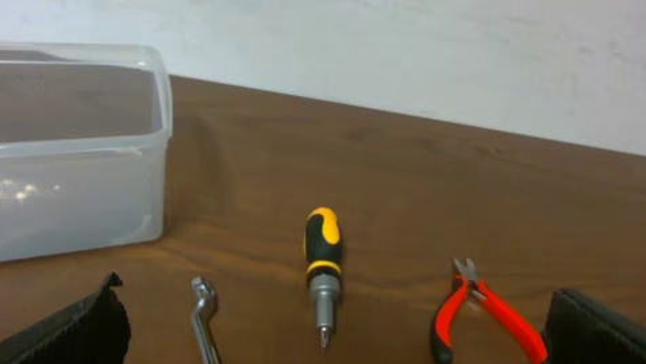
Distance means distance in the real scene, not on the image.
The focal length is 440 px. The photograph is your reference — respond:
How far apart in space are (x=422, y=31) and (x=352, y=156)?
191 millimetres

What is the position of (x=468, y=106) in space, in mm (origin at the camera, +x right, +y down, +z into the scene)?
(201, -104, 597)

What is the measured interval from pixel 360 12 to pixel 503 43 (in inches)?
7.34

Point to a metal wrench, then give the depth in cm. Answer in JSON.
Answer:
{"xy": [211, 343], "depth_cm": 27.5}

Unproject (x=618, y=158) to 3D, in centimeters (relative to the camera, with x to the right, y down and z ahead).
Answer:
(40.7, -3.2, 59.0)

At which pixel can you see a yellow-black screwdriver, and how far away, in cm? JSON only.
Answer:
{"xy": [320, 263], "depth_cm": 31.6}

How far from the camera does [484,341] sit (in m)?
0.305

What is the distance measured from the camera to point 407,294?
333 mm

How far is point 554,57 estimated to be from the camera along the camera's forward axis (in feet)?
1.798

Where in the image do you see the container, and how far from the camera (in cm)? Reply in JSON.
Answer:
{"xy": [41, 195], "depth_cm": 27.7}

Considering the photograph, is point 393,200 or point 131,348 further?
point 393,200

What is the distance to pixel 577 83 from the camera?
56.3cm

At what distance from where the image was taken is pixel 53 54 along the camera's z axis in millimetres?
379

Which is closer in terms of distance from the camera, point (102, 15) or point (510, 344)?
point (510, 344)

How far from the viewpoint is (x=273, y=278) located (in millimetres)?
328

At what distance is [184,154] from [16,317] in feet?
0.709

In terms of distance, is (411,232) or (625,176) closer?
(411,232)

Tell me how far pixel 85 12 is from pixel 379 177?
1.462 ft

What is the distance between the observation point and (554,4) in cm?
51.2

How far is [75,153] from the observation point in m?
0.263
